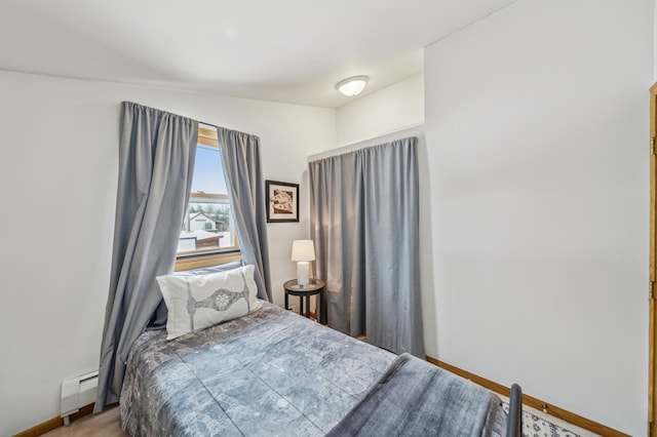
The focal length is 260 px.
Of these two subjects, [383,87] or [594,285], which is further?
[383,87]

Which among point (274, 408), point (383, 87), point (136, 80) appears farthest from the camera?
point (383, 87)

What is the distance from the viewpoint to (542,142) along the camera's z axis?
5.57 feet

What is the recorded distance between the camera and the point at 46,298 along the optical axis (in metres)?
1.58

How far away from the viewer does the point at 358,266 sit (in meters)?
2.71

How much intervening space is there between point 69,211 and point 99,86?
0.86m

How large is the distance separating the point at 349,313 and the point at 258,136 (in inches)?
82.9

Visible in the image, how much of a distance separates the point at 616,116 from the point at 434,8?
4.19 ft

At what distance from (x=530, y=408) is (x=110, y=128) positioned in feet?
11.4

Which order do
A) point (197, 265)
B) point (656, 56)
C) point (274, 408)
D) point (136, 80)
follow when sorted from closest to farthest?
point (274, 408), point (656, 56), point (136, 80), point (197, 265)

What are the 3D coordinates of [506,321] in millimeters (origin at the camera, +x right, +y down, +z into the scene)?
(1281, 742, 1860)

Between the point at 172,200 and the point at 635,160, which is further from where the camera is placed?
the point at 172,200

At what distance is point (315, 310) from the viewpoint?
3139 mm

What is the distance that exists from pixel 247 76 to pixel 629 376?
3241 millimetres

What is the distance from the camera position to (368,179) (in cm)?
263

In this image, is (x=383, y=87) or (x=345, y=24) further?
(x=383, y=87)

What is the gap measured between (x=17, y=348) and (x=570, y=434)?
10.8ft

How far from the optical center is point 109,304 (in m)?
1.76

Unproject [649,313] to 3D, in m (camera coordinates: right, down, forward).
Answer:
(1.69, 0.50, 1.37)

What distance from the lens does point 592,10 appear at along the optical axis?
1.53 m

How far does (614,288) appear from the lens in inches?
58.4

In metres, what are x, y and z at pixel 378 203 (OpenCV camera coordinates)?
(0.49, -0.15, 2.56)

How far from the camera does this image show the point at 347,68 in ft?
7.70
